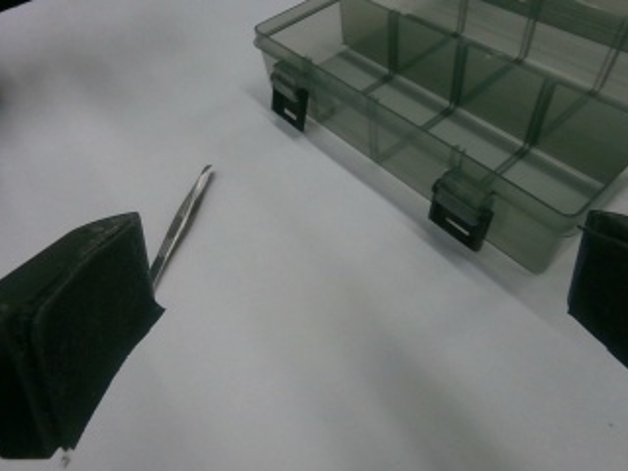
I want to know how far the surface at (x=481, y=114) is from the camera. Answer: About 22.7 centimetres.
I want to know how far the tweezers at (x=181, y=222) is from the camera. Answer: It's roughly 21.4 centimetres from the lens.
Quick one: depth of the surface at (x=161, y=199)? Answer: Maybe 23.0 centimetres.
